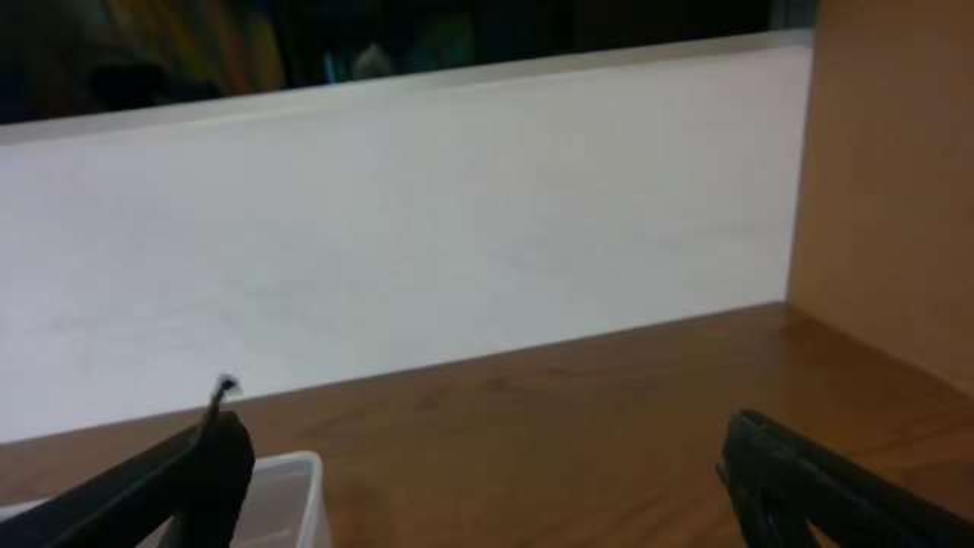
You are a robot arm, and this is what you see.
required vertical end effector shift to the container at (282,522), wrist frame:
down by 0.272 m
approach-axis distance from the fingertips to the container at (282,522):
0.198 m
L/R of the container at (282,522) w.r.t. gripper:
left
